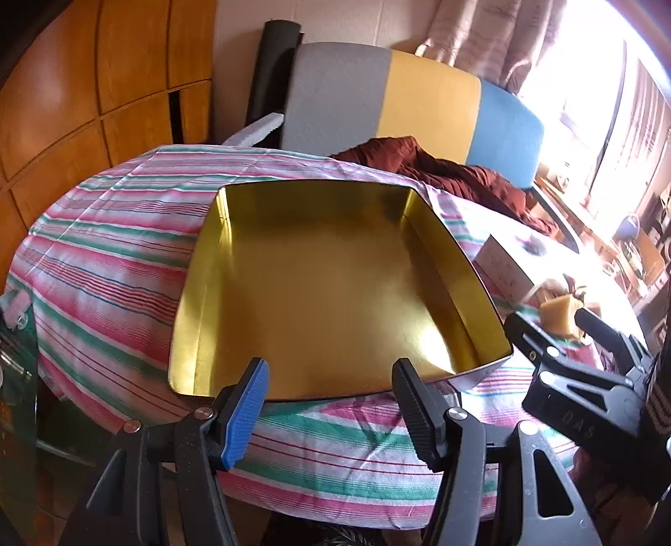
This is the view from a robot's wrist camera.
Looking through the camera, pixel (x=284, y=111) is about 82.1 cm away.
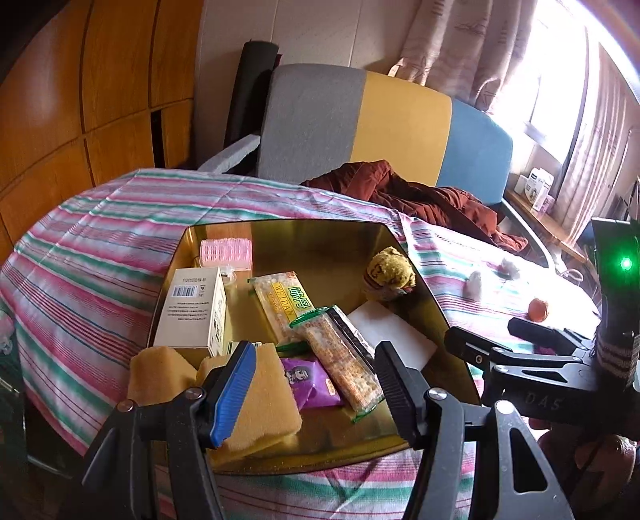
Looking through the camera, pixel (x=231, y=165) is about 66.7 cm away.
